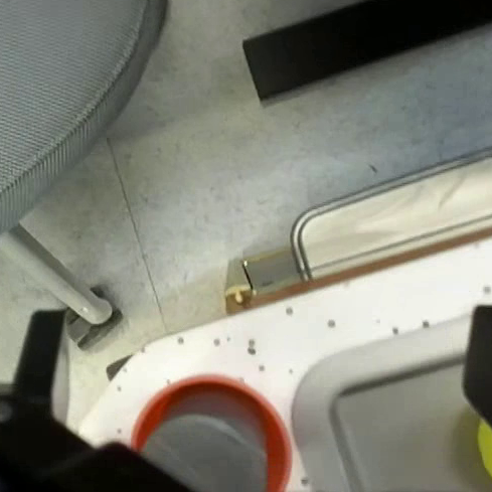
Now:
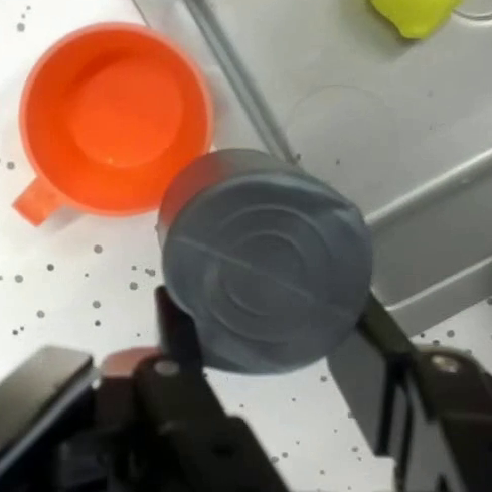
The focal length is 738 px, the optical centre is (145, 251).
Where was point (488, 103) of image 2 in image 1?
out of view
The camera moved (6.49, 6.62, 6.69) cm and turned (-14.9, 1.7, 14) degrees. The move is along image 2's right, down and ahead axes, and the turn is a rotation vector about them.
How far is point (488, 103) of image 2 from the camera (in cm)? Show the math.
Same point in image 1: out of view, so can't triangulate
Depth by eye ≈ 31.3 cm
